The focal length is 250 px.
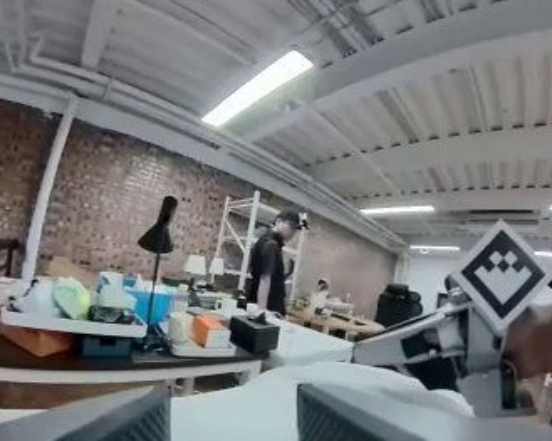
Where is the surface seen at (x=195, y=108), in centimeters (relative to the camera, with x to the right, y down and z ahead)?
(-96.2, -144.7, 304.2)

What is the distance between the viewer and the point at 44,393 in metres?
0.98

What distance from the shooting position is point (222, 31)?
1955mm

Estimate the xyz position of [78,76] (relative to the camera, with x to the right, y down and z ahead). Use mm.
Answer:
(-1819, -1507, 1908)

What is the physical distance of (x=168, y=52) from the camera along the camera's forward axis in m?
2.16

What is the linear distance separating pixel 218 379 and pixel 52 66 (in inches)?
128.66

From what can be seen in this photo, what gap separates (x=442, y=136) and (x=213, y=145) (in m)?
2.92

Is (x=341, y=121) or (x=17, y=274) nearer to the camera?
(x=17, y=274)

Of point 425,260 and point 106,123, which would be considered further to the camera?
point 425,260

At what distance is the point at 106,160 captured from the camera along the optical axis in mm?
2411

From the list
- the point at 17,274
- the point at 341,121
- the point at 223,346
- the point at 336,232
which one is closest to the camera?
the point at 223,346

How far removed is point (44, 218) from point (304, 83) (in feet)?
9.33

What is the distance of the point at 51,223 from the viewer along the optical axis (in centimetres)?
194.3

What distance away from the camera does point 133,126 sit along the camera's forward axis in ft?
8.62

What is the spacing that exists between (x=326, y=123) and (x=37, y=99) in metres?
2.99

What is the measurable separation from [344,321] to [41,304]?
7.469ft

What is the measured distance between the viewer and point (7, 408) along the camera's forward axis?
0.70 m

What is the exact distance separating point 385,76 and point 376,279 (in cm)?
550.9

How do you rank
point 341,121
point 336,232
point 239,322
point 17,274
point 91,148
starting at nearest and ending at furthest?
point 239,322 < point 17,274 < point 91,148 < point 341,121 < point 336,232

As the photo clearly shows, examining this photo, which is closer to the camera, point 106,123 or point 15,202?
point 15,202

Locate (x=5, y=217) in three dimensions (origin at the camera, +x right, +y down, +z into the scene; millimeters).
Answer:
(-2533, -154, 1628)

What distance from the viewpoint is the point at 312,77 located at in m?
2.39

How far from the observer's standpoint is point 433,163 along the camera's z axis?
3.08 meters
